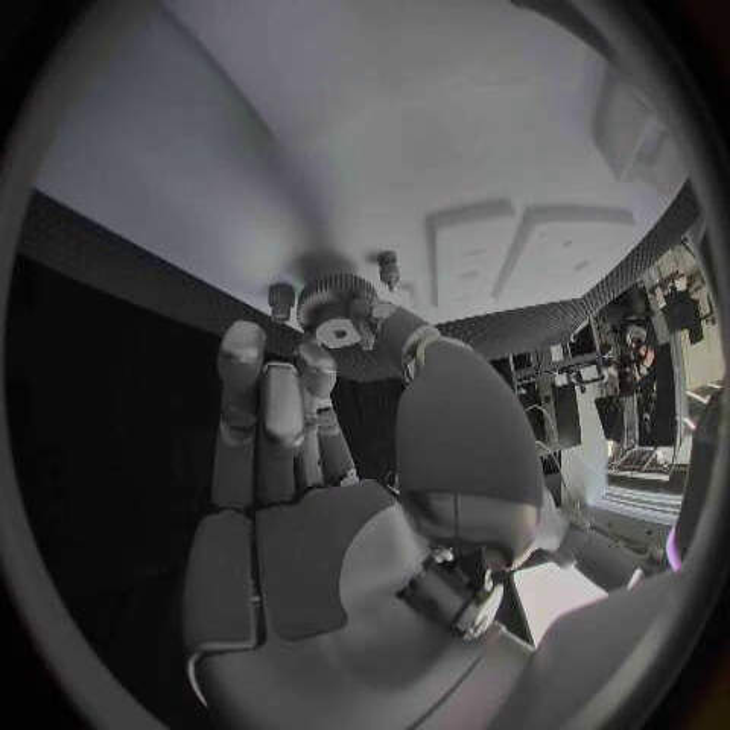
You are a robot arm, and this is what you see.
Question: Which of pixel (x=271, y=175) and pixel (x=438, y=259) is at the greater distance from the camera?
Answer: Measured from the camera, the farther of pixel (x=271, y=175) and pixel (x=438, y=259) is pixel (x=438, y=259).

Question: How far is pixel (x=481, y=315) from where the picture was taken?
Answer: Judging by eye, pixel (x=481, y=315) is 24.0 cm from the camera.

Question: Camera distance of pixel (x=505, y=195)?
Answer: From the lens, pixel (x=505, y=195) is about 8.0 cm away.

